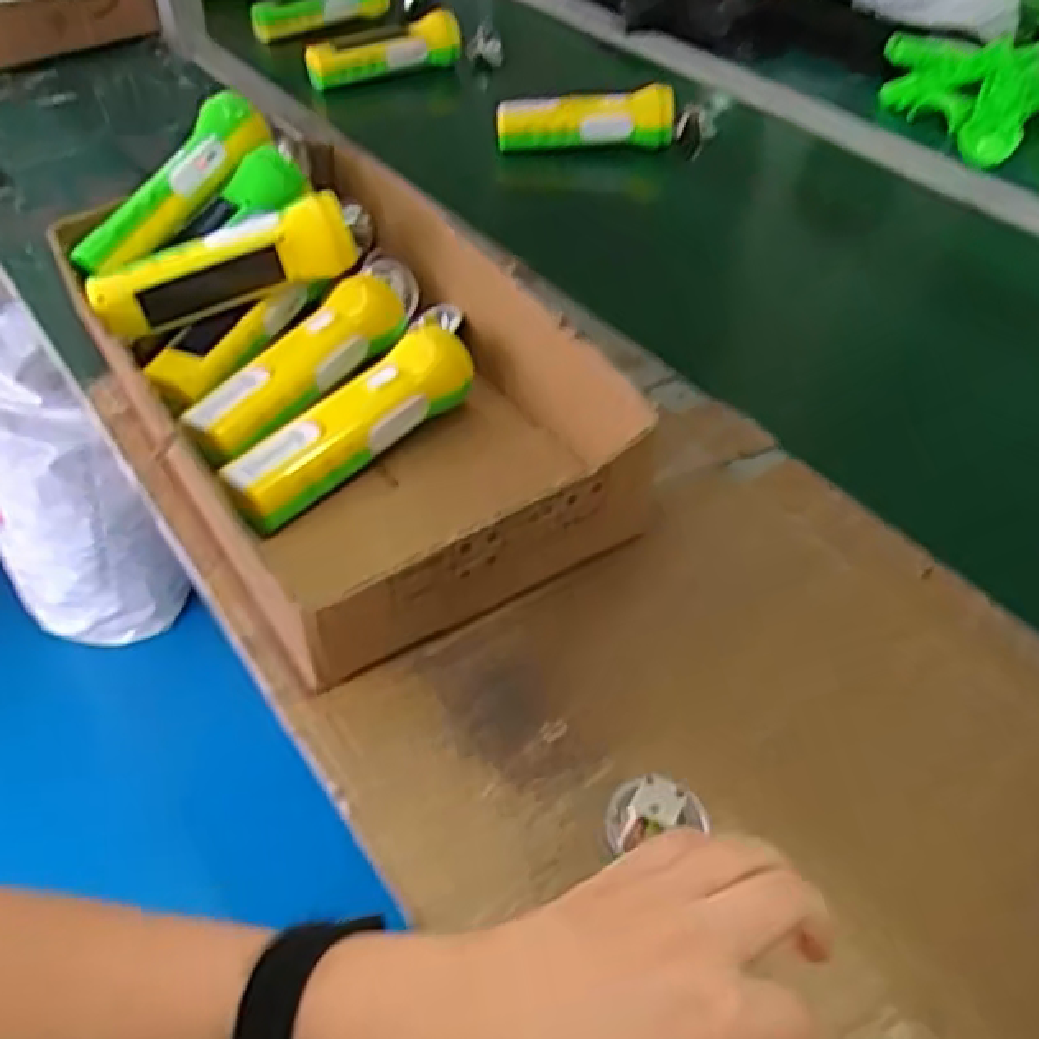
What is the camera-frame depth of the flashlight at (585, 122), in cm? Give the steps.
Edge pixels: (495, 120), (677, 115)
True size parallel to the image plane ≈ 17.4 cm
Size in the image = √((677 - 495)² + (120 - 115)²) = 182 px
Focal length ≈ 970 px
Depth = focal length × true size / size in the image = 970 × 17.4 / 182 = 92.7 cm
